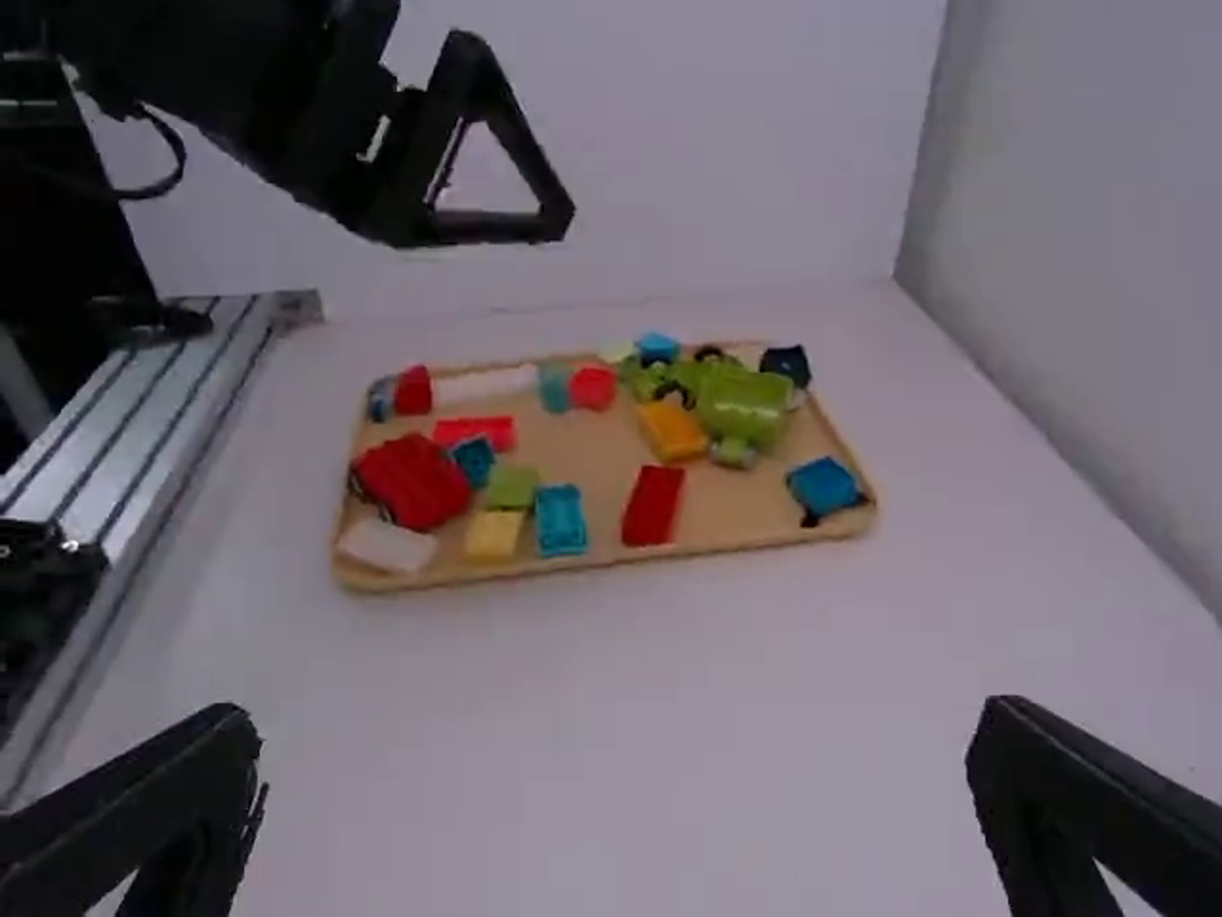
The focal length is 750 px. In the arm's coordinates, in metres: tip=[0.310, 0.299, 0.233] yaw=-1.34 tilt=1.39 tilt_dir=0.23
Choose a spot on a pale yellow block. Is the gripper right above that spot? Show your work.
Pale yellow block: pixel (493, 530)
Spot straight below the gripper: below the picture
Offset right in the picture ≈ -0.086 m
Offset up in the picture ≈ 0.321 m
Picture right, in the arm's axes = (cos(yaw), sin(yaw)) = (cos(-1.34), sin(-1.34)) = (0.229, -0.973)
Picture up, in the arm's axes = (-sin(yaw), cos(yaw)) = (0.973, 0.229)
Move = offset right * picture right + offset up * picture up = -0.086 * (0.229, -0.973) + 0.321 * (0.973, 0.229) = (0.293, 0.157) m
New position = tip + move = (0.310, 0.299) + (0.293, 0.157) = (0.603, 0.456) m
Distance to move = sqrt(0.293^2 + 0.157^2) = 0.332 m
Lined up (within 0.02 m)? 0.332 >= 0.02, so no
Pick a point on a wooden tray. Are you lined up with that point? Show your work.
Wooden tray: pixel (732, 511)
Spot straight below the gripper: below the picture
Offset right in the picture ≈ 0.077 m
Offset up in the picture ≈ 0.356 m
Picture right, in the arm's axes = (cos(yaw), sin(yaw)) = (cos(-1.34), sin(-1.34)) = (0.229, -0.973)
Picture up, in the arm's axes = (-sin(yaw), cos(yaw)) = (0.973, 0.229)
Move = offset right * picture right + offset up * picture up = 0.077 * (0.229, -0.973) + 0.356 * (0.973, 0.229) = (0.364, 0.007) m
New position = tip + move = (0.310, 0.299) + (0.364, 0.007) = (0.674, 0.306) m
Distance to move = sqrt(0.364^2 + 0.007^2) = 0.364 m
Lined up (within 0.02 m)? 0.364 >= 0.02, so no
